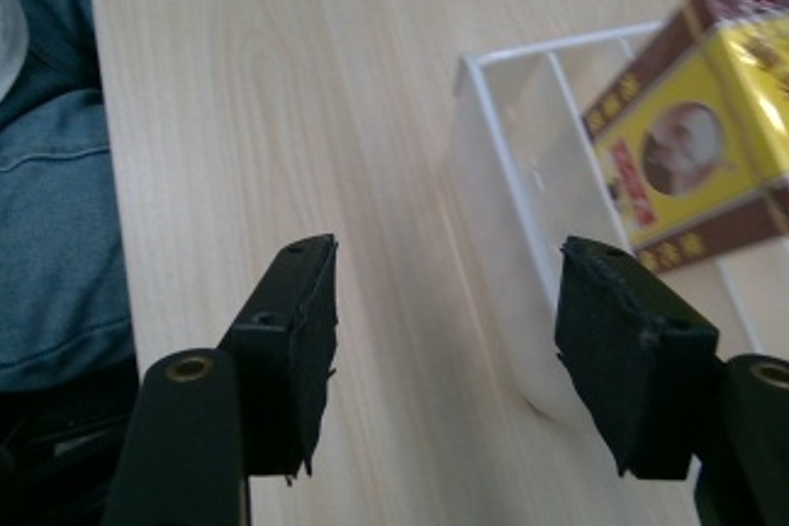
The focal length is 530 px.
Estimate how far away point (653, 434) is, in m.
0.072
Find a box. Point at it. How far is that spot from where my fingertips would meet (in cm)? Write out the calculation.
Where the fingertips would meet: pixel (438, 267), depth ≈ 11.2 cm
Box: pixel (739, 159), depth ≈ 11.5 cm
Ahead = object depth − fingertip depth = 11.5 − 11.2 = 0.3 cm
Right of the fingertips ≈ 6.6 cm
Down from the fingertips ≈ -2.3 cm
Straight-line distance = √(ahead² + right² + down²) = √(0.3² + 6.6² + (-2.3)²) = 7.0 cm
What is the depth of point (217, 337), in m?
0.211
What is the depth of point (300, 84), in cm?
24.5
